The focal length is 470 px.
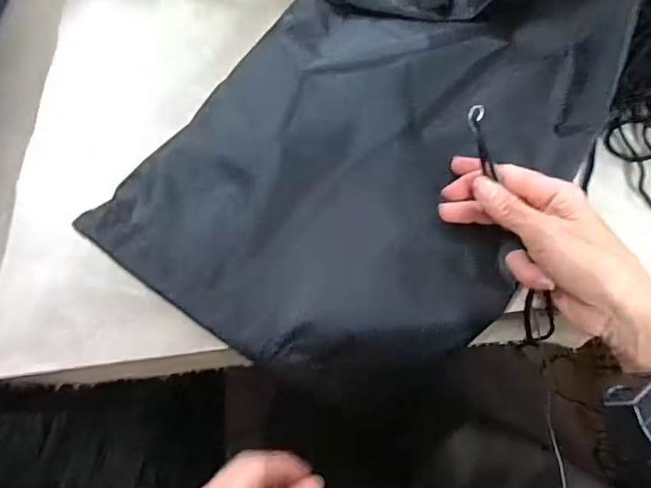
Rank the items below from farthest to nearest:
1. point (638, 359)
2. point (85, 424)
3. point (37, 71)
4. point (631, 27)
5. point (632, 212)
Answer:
point (85, 424) → point (37, 71) → point (632, 212) → point (631, 27) → point (638, 359)

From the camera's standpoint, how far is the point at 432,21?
378mm

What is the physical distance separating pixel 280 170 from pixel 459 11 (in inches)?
8.06

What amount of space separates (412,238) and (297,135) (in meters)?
0.114

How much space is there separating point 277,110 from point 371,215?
10.4 centimetres

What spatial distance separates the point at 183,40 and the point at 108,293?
8.84 inches

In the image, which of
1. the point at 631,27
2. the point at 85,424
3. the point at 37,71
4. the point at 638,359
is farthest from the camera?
the point at 85,424

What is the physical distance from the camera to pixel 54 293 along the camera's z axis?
1.211ft

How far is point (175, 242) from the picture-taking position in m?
0.336

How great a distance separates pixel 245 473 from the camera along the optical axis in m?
0.331

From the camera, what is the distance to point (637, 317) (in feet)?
0.813

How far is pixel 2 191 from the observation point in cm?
40.0

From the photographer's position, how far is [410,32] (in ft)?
1.229

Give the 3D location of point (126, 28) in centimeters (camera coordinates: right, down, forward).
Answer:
(-17.4, -19.4, 43.1)

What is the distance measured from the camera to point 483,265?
33.4 cm

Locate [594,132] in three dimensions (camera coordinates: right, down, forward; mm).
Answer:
(193, -80, 311)

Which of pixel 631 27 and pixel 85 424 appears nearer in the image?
pixel 631 27

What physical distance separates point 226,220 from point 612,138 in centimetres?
30.3

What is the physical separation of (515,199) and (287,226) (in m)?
0.158

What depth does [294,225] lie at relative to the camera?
1.128 feet

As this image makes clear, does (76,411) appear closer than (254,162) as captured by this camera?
No

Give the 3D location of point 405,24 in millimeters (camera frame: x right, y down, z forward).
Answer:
(69, -186, 379)
